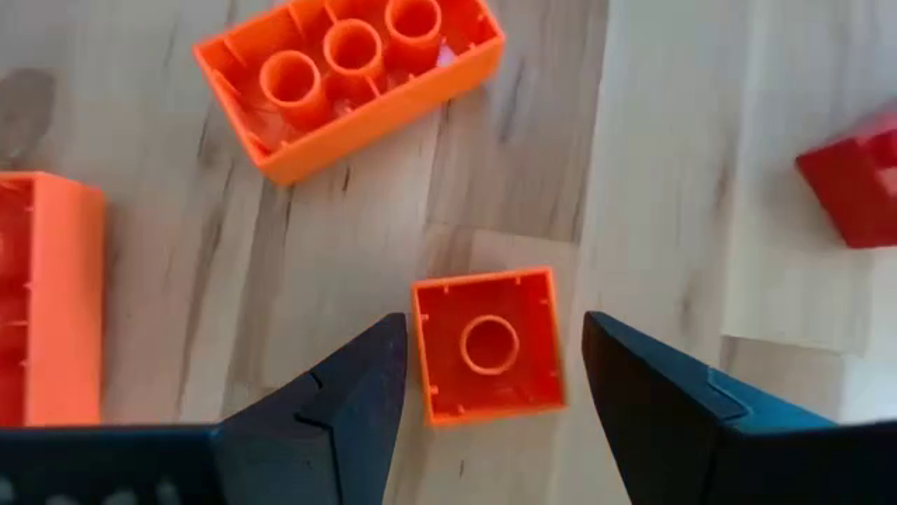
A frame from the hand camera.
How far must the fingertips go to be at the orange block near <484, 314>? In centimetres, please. 1.0
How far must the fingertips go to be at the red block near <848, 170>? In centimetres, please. 10.3
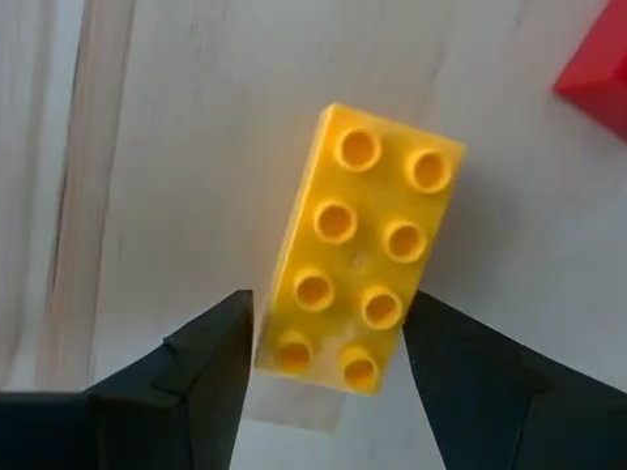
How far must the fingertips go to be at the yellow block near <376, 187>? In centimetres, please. 3.7
